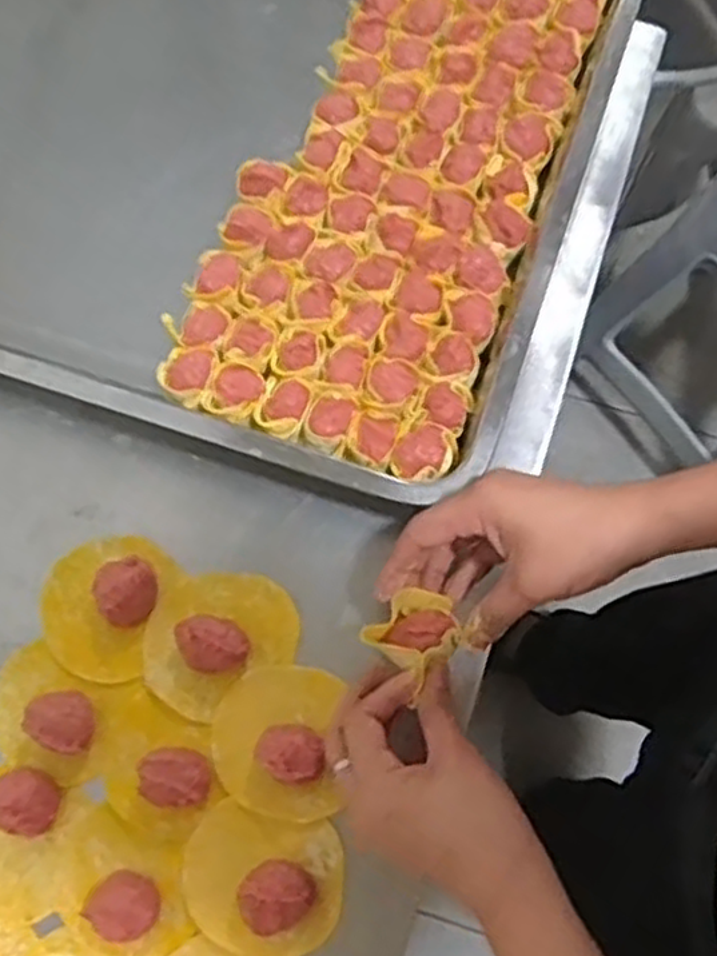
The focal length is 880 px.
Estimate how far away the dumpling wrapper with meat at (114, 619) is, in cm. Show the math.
Endpoints: (111, 537), (111, 686)
Real size ≈ 8.4 cm
Size in pixels = 686 − 537 = 149 px
Depth = focal length × real size / size in pixels = 880 × 8.4 / 149 = 49.6 cm
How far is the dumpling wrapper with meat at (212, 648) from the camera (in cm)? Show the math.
Endpoints: (142, 648), (298, 648)
Real size ≈ 8.6 cm
Size in pixels = 298 − 142 = 156 px
Depth = focal length × real size / size in pixels = 880 × 8.6 / 156 = 48.5 cm
